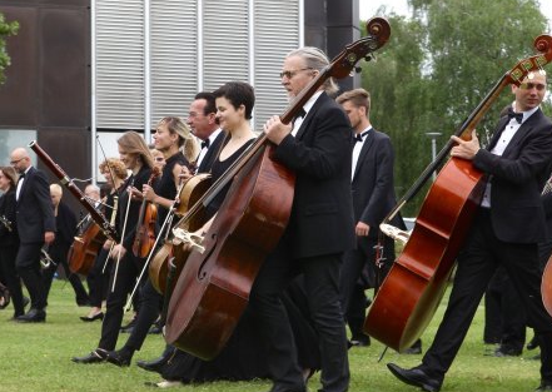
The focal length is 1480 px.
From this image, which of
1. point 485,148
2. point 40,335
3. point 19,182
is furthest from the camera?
point 19,182

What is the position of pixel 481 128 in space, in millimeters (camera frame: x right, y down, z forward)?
(8077, -2662, 58247)

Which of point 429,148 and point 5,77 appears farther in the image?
point 429,148

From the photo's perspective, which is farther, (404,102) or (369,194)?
(404,102)

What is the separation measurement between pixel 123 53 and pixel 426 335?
1988 cm

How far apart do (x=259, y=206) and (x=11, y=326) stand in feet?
30.2

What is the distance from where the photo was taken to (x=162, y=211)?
12250 mm

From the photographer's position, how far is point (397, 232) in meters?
10.8

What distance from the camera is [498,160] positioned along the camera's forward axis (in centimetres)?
935

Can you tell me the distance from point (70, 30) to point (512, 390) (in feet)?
80.8

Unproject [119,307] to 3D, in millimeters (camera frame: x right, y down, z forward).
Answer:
(-1214, 864, 11434)

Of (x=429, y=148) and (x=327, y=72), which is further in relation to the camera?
(x=429, y=148)

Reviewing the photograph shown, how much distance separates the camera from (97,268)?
18623 millimetres

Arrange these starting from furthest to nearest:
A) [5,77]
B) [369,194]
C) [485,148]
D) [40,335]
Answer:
[5,77]
[40,335]
[369,194]
[485,148]

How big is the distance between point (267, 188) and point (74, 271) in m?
10.1

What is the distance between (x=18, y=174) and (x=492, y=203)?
33.5 feet

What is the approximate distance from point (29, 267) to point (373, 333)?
341 inches

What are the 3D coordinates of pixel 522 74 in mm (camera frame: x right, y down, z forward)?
(1632, -804, 9798)

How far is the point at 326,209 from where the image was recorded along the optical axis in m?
8.66

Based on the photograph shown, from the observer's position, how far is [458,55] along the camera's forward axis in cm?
5527

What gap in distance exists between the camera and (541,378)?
9.89 m

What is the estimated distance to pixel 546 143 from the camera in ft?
31.6

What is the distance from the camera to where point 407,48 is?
5625 cm
